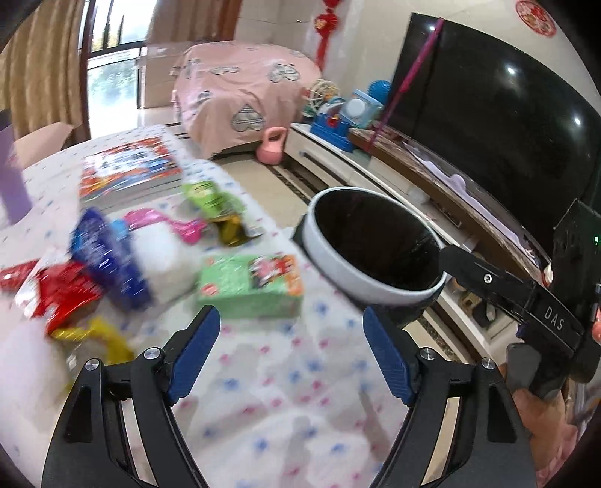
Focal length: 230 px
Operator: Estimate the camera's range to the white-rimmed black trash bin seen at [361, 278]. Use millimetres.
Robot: 208 mm
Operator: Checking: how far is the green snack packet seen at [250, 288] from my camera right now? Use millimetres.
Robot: 185 mm
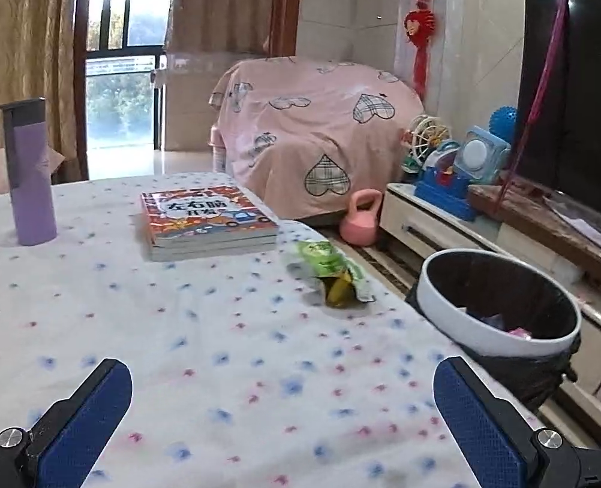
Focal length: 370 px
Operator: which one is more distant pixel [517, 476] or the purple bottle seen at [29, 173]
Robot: the purple bottle seen at [29, 173]
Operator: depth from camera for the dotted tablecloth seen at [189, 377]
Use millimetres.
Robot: 254 mm
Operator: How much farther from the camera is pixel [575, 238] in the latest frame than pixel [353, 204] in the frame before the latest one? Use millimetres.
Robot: 463 mm
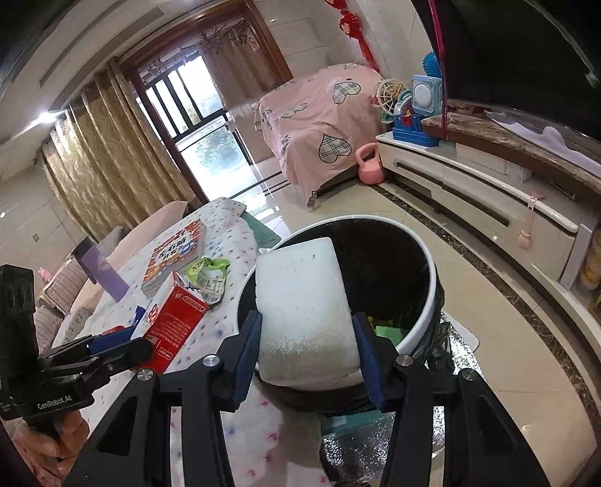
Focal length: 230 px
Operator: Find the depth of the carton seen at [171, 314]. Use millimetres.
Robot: 151 mm
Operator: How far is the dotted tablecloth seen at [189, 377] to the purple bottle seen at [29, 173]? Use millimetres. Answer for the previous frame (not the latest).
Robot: 340 mm
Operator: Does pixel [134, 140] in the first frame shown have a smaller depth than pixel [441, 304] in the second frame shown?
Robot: nope
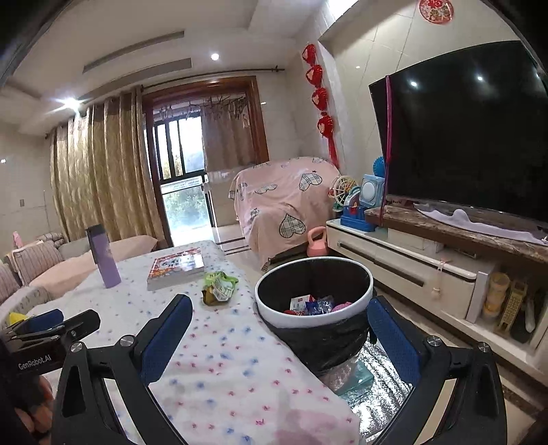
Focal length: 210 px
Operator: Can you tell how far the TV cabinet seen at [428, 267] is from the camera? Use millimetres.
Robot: 705 mm
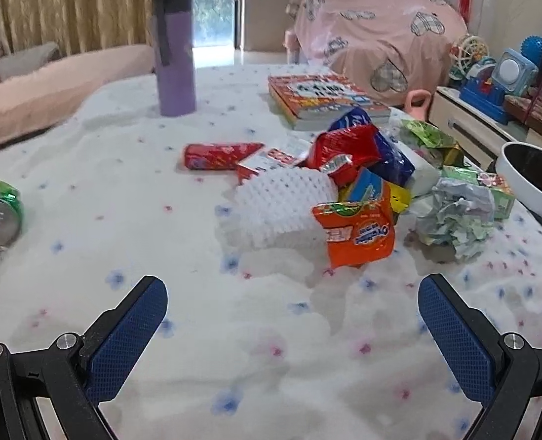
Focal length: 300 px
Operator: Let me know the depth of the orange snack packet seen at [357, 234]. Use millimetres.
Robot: 206 mm
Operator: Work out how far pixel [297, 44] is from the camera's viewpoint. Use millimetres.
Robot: 2152 mm
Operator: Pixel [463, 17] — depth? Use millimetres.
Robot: 1191 mm
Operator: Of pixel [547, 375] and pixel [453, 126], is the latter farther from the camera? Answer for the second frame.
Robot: yep
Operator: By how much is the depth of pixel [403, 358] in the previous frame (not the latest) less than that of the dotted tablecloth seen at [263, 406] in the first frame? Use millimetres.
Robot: 77 mm
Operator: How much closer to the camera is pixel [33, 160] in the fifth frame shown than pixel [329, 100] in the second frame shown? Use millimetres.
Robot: 1376 mm
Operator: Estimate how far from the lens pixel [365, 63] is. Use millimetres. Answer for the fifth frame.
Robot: 1318 mm
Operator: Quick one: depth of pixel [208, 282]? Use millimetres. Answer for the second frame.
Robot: 381 mm
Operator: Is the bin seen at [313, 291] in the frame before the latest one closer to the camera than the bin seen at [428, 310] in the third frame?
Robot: nope
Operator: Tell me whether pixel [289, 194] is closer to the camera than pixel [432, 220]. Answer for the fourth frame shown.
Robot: nope
